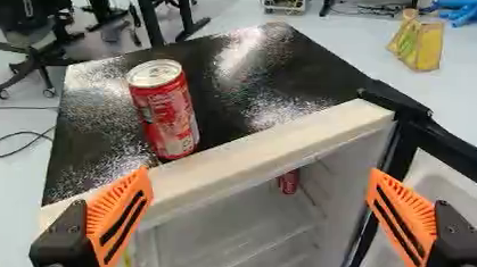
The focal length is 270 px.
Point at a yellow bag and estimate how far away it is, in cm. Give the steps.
Pixel: (417, 42)
Edges: (397, 31), (441, 51)
Apparent span = √((441 − 397)² + (51 − 31)²) = 48 px
True span ≈ 38.0 cm
Depth = focal length × true span / apparent span = 270 × 38.0 / 48 = 213.8 cm
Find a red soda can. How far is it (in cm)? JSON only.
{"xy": [288, 182], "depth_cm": 70.8}
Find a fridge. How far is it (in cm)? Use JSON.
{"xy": [232, 258], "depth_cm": 61.3}
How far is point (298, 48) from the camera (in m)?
0.54
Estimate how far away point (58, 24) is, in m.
2.32
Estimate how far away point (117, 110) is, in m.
0.40
